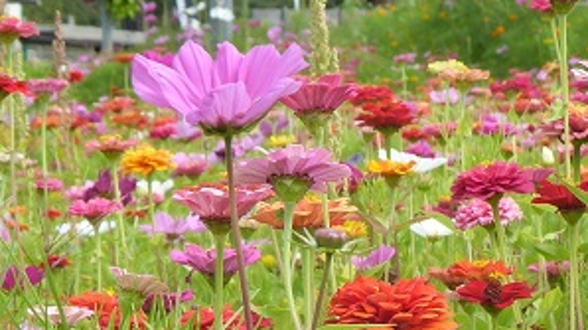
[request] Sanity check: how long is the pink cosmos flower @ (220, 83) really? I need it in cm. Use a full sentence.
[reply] Tip to tip, the pink cosmos flower @ (220, 83) measures about 7.7 cm.
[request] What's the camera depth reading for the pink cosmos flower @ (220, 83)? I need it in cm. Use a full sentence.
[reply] The pink cosmos flower @ (220, 83) lies at roughly 111.0 cm from the camera.
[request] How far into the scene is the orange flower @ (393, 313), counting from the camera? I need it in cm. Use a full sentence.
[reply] The camera is separated from the orange flower @ (393, 313) by 125.5 cm.
